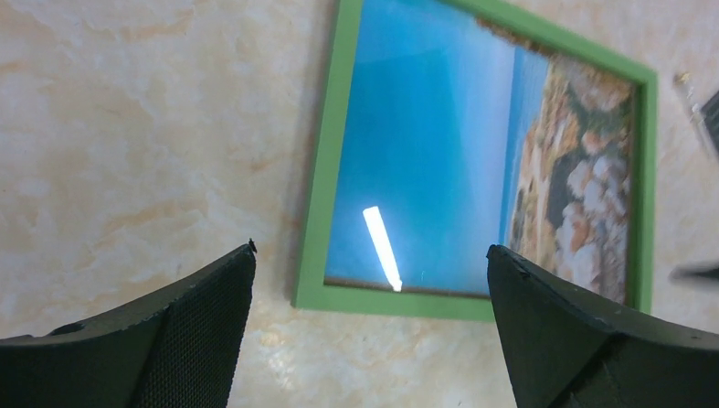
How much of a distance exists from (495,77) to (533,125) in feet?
0.23

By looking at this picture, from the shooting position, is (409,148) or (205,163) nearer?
(205,163)

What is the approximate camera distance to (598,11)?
51.0 cm

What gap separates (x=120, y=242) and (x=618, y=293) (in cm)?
52.3

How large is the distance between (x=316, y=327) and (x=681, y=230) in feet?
1.74

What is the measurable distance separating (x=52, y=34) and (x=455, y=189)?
35.7cm

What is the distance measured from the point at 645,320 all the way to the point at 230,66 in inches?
13.33

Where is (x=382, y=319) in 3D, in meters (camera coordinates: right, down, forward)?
(0.021, 0.107, 0.365)

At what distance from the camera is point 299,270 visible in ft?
1.04

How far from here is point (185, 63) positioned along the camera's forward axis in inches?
12.76

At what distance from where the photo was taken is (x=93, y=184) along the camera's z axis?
0.29 m

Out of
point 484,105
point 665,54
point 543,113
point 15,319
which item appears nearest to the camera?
point 15,319

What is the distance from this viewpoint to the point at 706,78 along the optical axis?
0.59 meters

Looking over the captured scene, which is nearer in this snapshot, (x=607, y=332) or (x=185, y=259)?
(x=607, y=332)

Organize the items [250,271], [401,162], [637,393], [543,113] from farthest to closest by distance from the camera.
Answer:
[543,113]
[401,162]
[250,271]
[637,393]

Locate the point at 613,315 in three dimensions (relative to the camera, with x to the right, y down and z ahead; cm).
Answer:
(5.4, 2.4, 8.1)

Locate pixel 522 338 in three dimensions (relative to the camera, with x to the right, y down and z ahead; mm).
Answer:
(47, 39, 112)

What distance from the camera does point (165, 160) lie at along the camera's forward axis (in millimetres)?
313

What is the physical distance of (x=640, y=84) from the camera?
503 millimetres

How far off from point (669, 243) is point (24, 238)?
70.0 cm

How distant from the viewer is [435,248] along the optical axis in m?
0.39

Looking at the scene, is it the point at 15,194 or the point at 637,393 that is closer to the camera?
the point at 637,393

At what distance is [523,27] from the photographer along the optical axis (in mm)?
440
